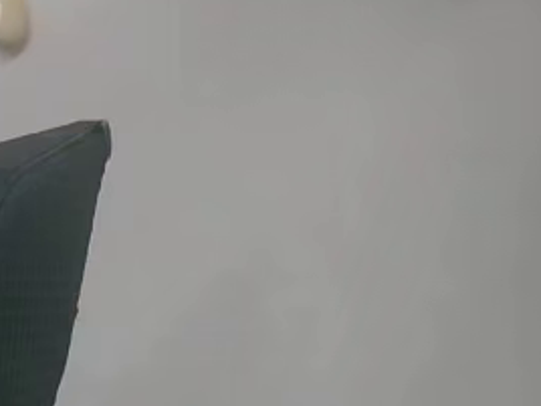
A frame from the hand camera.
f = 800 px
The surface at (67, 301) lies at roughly 8.9 cm from the camera.
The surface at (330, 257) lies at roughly 24.5 cm from the camera.
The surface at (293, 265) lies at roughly 24.4 cm from the camera.
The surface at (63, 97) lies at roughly 28.6 cm from the camera.
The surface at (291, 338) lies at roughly 23.0 cm from the camera.
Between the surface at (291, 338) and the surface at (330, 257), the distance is 2.9 cm.
